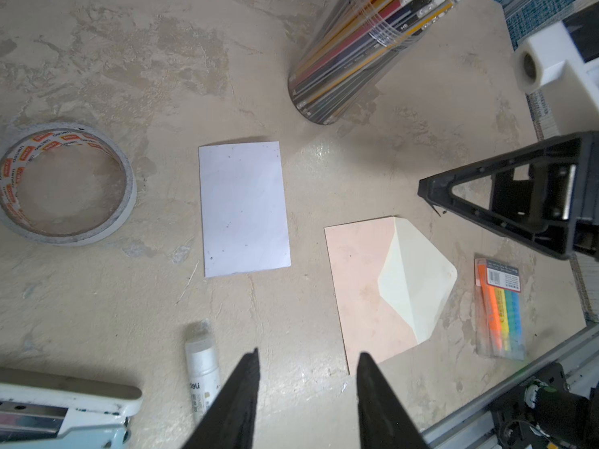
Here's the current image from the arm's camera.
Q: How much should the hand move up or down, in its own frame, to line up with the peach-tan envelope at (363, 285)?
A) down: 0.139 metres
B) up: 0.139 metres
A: A)
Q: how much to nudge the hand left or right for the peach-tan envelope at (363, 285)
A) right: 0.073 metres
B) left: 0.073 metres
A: A)
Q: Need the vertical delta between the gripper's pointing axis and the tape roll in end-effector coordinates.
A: up: 0.006 metres
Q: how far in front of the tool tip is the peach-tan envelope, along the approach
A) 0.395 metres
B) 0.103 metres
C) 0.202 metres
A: C)
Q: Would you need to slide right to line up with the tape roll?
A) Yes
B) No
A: B)
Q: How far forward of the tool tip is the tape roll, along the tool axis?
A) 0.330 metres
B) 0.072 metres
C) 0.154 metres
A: C)
